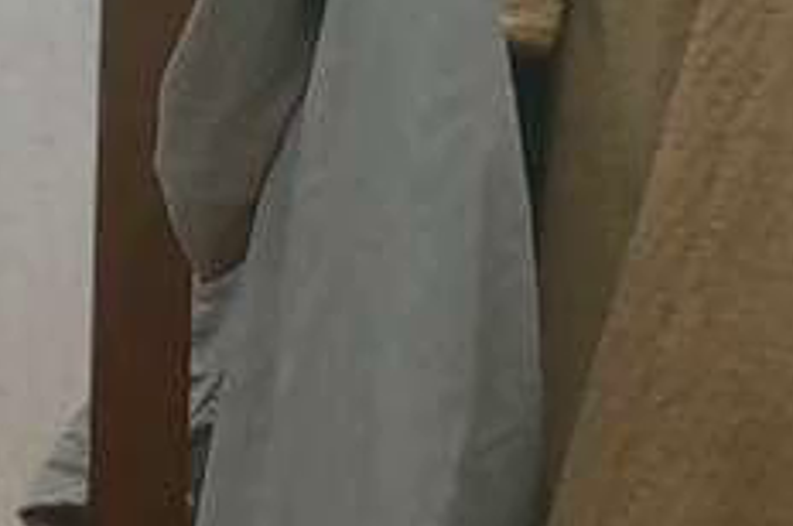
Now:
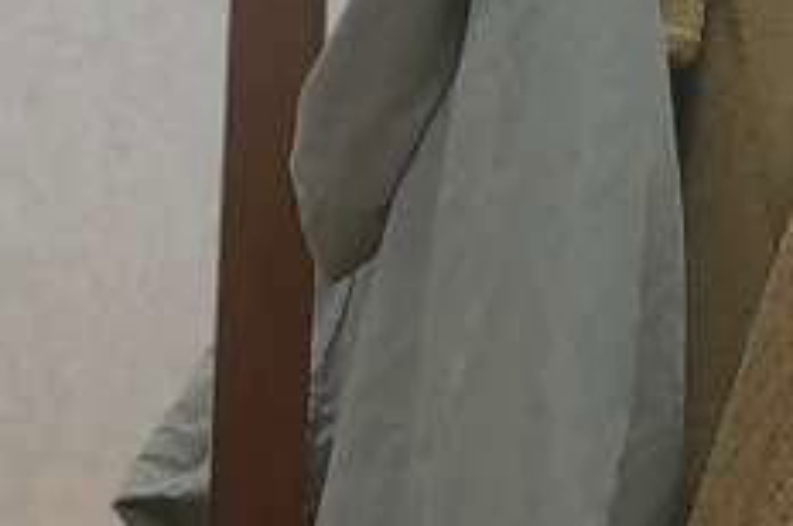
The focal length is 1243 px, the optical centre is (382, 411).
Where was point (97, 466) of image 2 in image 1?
[29, 465]
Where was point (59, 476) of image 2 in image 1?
out of view
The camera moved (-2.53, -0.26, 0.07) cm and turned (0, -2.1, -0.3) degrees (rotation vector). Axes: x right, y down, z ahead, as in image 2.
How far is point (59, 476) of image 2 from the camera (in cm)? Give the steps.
In image 1: out of view, so can't triangulate
Depth by eye ≈ 162.4 cm
